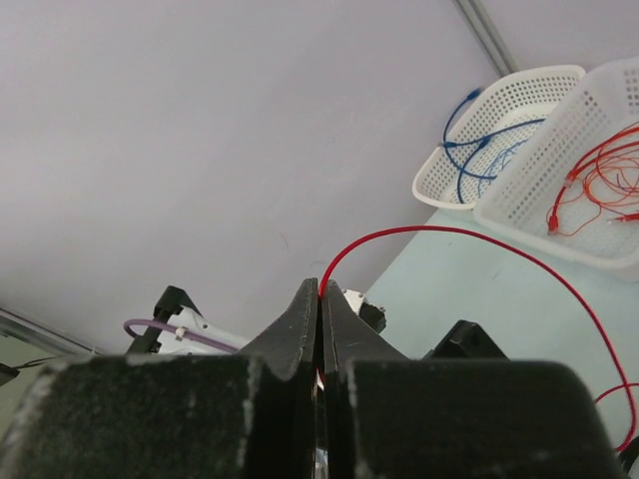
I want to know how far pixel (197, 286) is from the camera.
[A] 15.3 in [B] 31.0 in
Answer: [B]
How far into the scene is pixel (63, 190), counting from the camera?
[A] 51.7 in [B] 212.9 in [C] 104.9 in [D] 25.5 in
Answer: [D]
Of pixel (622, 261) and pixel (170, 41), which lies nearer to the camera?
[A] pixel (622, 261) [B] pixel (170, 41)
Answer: [A]
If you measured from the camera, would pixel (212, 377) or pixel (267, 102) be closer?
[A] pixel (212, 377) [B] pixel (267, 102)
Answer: [A]
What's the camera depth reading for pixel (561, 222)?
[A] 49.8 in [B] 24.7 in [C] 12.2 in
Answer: [B]
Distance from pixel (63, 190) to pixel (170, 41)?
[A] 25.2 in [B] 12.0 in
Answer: [B]
